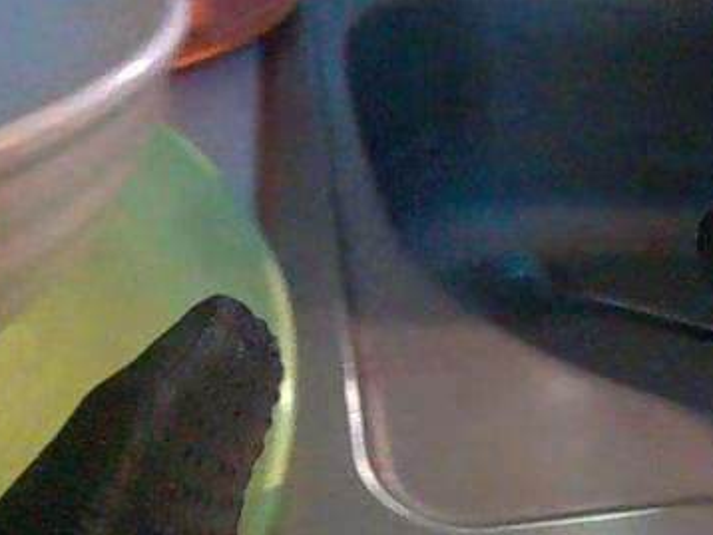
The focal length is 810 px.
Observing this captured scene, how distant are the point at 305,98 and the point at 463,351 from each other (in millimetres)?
157

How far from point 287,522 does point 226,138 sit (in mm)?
171

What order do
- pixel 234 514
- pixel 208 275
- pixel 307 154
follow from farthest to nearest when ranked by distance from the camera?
1. pixel 307 154
2. pixel 208 275
3. pixel 234 514

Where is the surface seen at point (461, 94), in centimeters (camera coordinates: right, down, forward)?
(6.3, -10.3, 47.9)

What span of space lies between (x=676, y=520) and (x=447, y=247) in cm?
35.9

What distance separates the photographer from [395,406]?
182 millimetres

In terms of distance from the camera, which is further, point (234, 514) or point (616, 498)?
point (616, 498)

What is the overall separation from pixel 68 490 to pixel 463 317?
150 millimetres

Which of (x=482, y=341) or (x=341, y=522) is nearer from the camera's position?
(x=341, y=522)

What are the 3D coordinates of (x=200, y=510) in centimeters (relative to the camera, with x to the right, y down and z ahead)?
(-1.5, 2.4, 8.1)

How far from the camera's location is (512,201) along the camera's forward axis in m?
0.522

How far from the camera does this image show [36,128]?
4.12 inches

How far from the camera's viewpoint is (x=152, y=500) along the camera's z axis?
0.072m

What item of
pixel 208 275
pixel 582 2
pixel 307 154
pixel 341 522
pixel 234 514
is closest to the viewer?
pixel 234 514

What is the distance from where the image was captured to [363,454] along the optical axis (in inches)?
6.67

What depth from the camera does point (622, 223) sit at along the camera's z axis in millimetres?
535

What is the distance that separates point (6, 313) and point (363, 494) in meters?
0.073

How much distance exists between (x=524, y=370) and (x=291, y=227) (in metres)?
0.085

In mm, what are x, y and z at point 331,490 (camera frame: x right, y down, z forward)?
(-5, 45, 161)

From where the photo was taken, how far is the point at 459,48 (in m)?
0.467

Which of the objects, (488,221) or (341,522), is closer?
(341,522)

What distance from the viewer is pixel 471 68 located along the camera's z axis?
1.557 feet

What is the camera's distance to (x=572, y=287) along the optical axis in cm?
50.7
